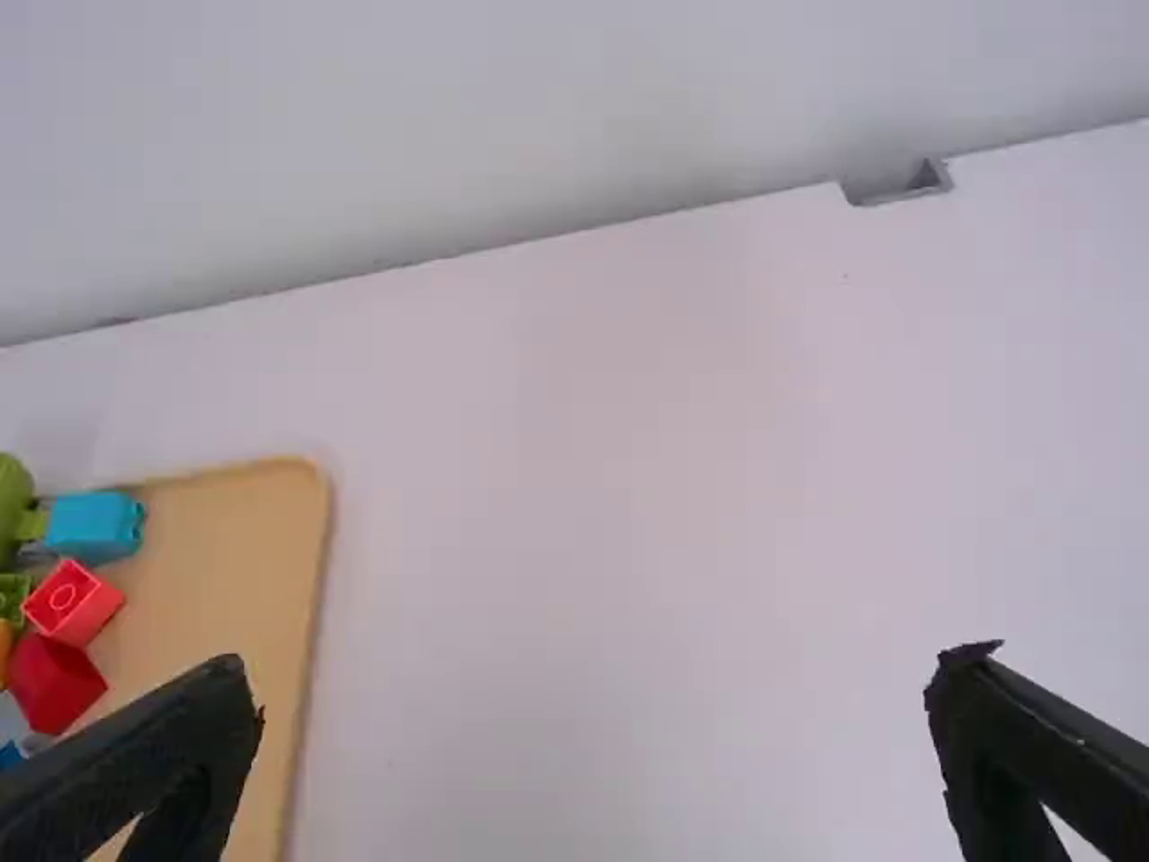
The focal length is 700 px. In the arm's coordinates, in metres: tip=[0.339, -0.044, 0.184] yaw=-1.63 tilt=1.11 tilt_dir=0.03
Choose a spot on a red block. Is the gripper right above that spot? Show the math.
Red block: pixel (54, 677)
Going straight down, the gripper lands: below the picture
Error right in the picture: about -0.290 m
Error up in the picture: about 0.078 m
Picture right, in the arm's axes = (cos(yaw), sin(yaw)) = (cos(-1.63), sin(-1.63)) = (-0.059, -0.998)
Picture up, in the arm's axes = (-sin(yaw), cos(yaw)) = (0.998, -0.059)
Move = error right * picture right + error up * picture up = -0.290 * (-0.059, -0.998) + 0.078 * (0.998, -0.059) = (0.095, 0.285) m
New position = tip + move = (0.339, -0.044) + (0.095, 0.285) = (0.434, 0.241) m
Distance to move = sqrt(0.095^2 + 0.285^2) = 0.300 m
Lined up (within 0.02 m)? 0.300 >= 0.02, so no
